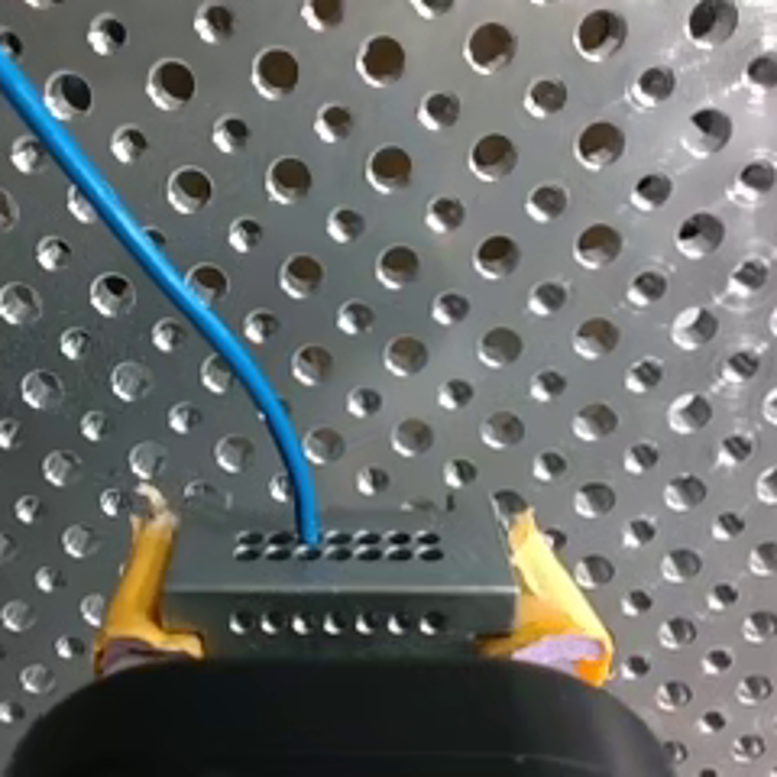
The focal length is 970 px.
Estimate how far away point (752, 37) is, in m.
0.180
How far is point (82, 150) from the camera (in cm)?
19.2
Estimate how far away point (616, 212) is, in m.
0.195
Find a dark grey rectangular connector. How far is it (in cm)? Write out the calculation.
Pixel: (403, 590)
Edge pixels: (166, 582), (513, 582)
Apparent size = 513 - 166 = 347 px
Physical size: about 4.1 cm
Depth = focal length * physical size / apparent size = 970 * 4.1 / 347 = 11.5 cm
